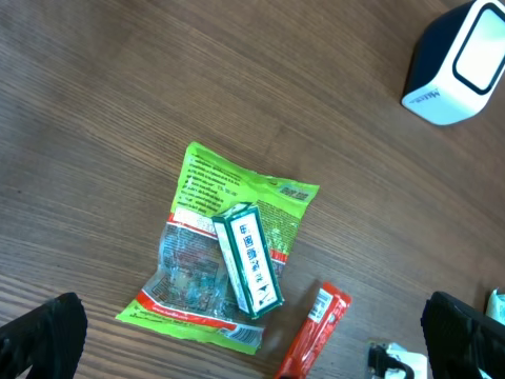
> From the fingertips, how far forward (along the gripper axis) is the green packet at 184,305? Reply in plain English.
140mm forward.
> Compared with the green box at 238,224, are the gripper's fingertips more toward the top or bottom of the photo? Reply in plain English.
The gripper's fingertips are nearer the bottom of the photo than the green box at 238,224.
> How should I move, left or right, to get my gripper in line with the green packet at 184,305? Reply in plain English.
Easy: left.
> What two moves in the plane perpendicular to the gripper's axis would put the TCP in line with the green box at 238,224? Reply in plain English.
Shift 15mm left and 78mm down.
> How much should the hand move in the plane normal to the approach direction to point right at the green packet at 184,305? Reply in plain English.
You'd move 59mm left and 137mm down.
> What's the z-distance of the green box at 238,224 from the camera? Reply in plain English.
The camera is 284mm from the green box.
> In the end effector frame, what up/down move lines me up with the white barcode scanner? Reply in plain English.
The white barcode scanner is 56mm up.
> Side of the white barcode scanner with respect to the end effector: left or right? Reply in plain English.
Easy: right.
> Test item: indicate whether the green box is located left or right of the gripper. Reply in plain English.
My answer: left.
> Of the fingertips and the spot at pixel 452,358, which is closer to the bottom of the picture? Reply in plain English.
The spot at pixel 452,358 is nearer the bottom of the picture than the fingertips.
